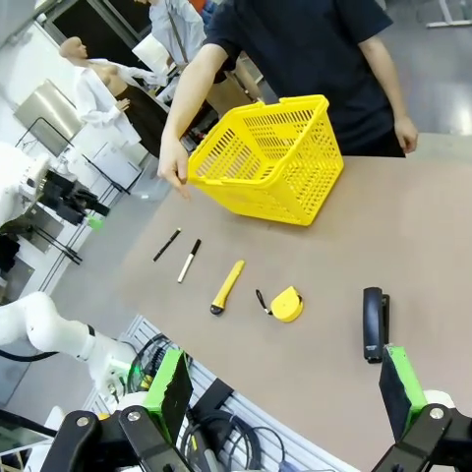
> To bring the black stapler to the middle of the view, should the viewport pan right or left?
right
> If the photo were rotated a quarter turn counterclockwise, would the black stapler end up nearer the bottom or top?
top
